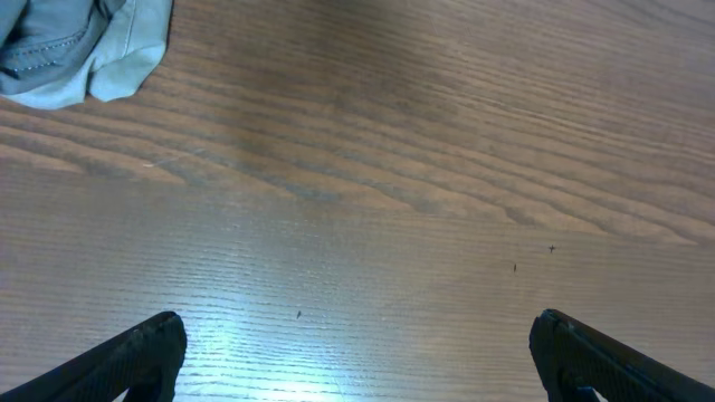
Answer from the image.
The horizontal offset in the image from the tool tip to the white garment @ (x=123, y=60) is 14 centimeters left.
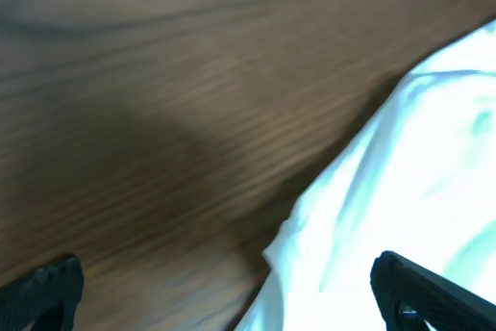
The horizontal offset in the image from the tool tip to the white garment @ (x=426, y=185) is 11 centimeters right.
